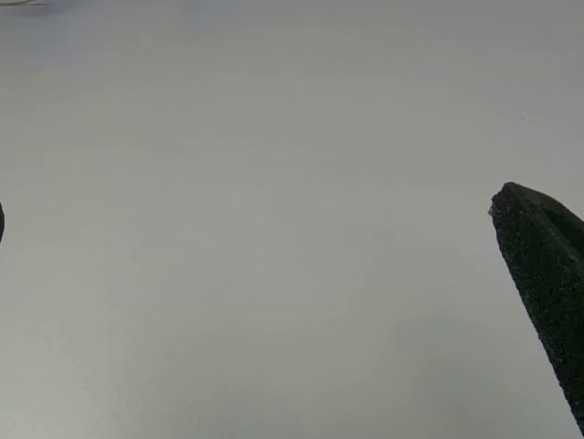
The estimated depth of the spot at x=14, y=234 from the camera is 29 centimetres.
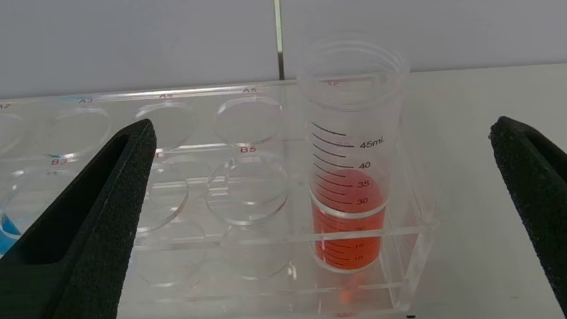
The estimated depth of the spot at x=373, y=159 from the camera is 13 centimetres.
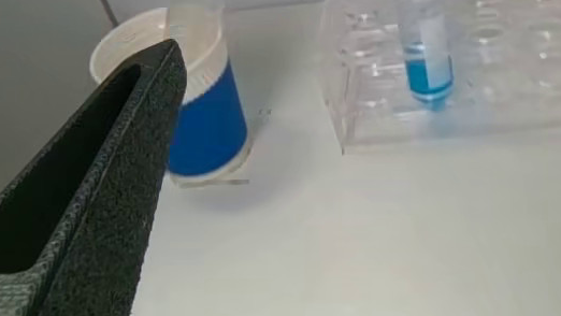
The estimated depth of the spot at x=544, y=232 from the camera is 37 centimetres.
